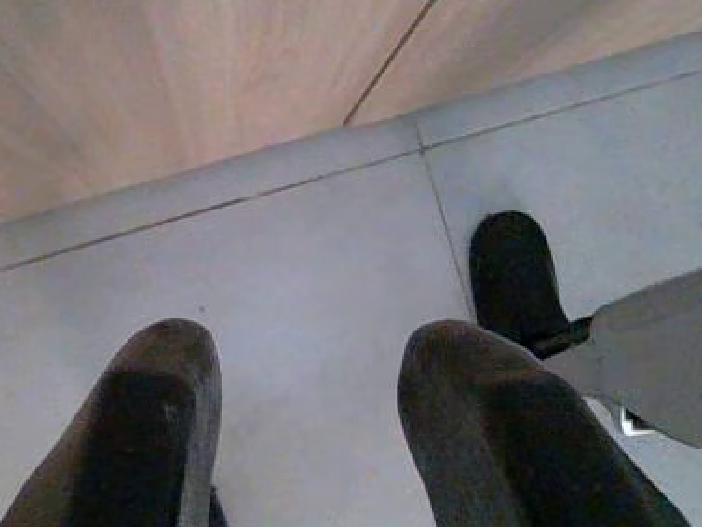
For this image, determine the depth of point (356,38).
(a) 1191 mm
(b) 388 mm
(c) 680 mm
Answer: (b)
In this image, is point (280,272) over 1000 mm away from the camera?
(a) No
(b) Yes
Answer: (a)
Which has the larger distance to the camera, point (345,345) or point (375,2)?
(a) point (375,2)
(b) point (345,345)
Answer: (b)
